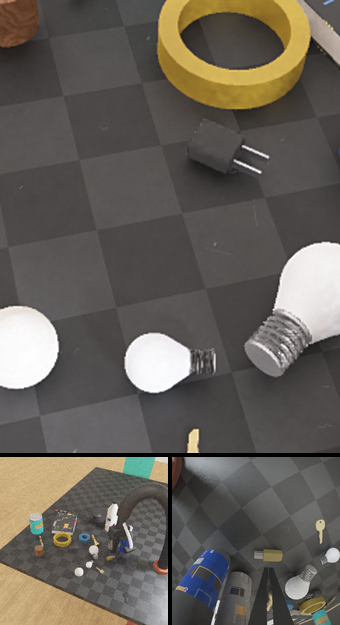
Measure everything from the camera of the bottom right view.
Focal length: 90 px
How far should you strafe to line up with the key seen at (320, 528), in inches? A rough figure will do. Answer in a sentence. The arm's lateral step to align the jaws with the key seen at (320, 528) is 4 in right.
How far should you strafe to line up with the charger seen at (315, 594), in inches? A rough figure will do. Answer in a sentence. The arm's lateral step to align the jaws with the charger seen at (315, 594) is 5 in right.
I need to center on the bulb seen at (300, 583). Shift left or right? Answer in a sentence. Relative to my fingers, the bulb seen at (300, 583) is on my right.
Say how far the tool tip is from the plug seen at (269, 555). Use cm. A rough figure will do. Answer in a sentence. The distance separating the plug seen at (269, 555) from the fingertips is 4 cm.
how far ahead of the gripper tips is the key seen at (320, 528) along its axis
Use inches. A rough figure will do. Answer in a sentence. The axial distance from the jaws to the key seen at (320, 528) is 2 in.
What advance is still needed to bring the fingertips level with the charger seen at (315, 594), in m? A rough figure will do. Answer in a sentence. Along the tool axis, the charger seen at (315, 594) sits beyond the tool tip by 0.04 m.
